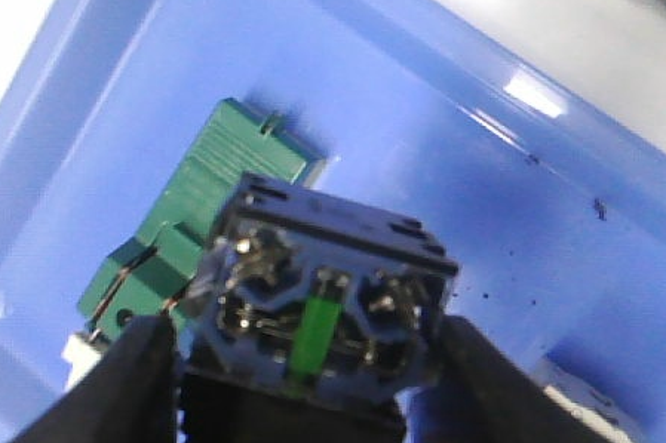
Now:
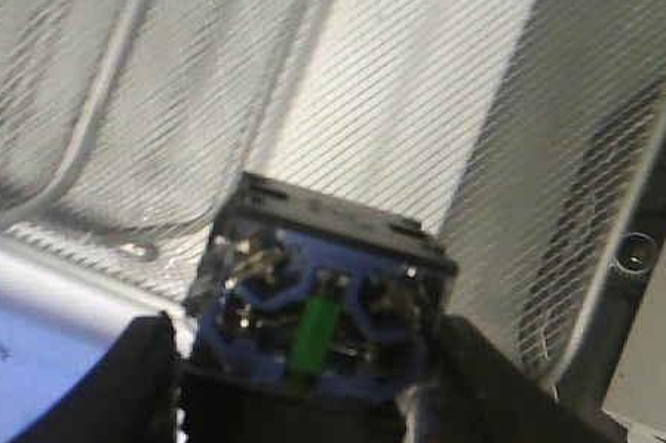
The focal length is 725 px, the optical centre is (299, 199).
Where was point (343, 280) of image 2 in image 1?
moved
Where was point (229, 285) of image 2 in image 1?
moved
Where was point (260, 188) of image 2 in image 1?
on the gripper
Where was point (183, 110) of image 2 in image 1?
out of view
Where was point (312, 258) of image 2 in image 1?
moved
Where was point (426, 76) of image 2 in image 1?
out of view
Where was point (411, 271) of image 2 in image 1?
moved
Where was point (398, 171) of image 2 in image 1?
out of view
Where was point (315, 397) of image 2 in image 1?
moved
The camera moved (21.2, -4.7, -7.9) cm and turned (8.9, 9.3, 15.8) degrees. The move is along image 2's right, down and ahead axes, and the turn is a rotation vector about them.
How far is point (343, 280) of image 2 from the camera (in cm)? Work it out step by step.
Match in image 1: it moved, so can't triangulate
Depth ≈ 10.7 cm
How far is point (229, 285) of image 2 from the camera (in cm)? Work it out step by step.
Match in image 1: it moved, so can't triangulate
Depth ≈ 10.7 cm
